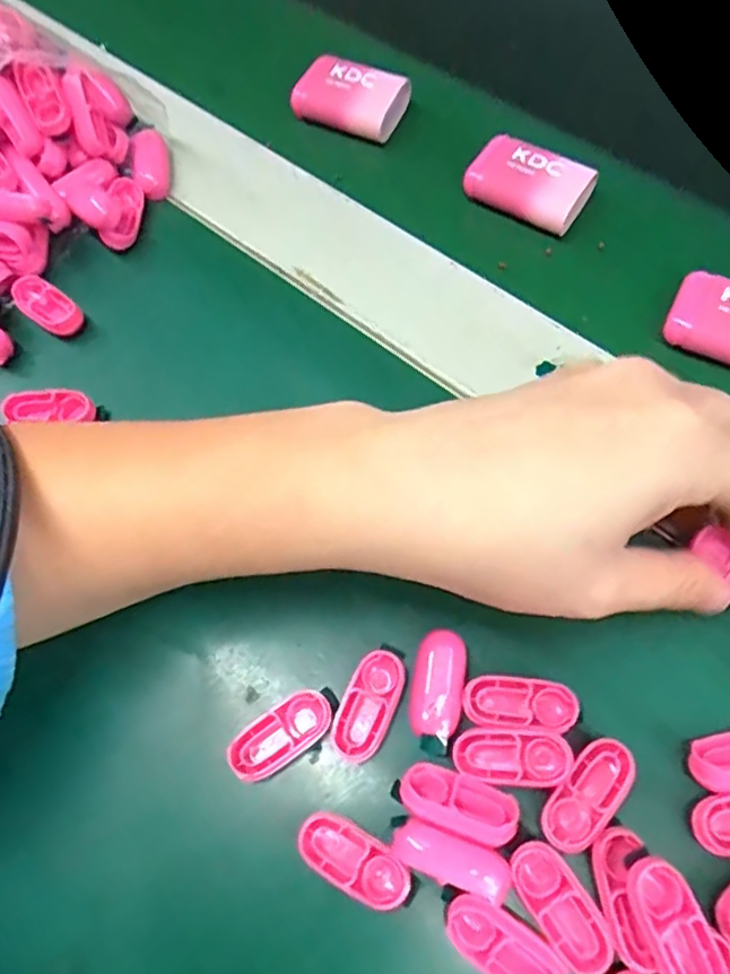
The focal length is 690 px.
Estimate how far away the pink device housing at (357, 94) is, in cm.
32.9
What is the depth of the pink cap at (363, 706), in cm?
21.5
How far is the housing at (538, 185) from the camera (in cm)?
30.0
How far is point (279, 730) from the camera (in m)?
0.209
